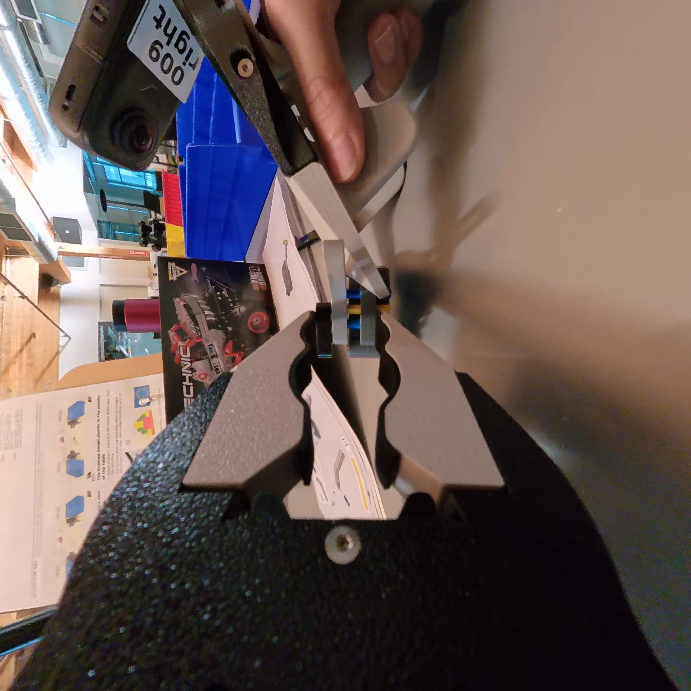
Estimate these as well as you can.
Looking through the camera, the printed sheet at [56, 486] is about 16.1 inches away.
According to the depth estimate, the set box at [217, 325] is 14.6 inches from the camera.
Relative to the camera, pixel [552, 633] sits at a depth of 1.6 inches.
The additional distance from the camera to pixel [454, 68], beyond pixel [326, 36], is 1.3 inches.
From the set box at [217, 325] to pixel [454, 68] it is 13.2 inches.
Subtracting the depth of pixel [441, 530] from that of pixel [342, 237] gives 2.9 inches.
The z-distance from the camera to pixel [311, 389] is 9.9 inches.
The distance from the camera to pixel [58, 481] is 16.1 inches.
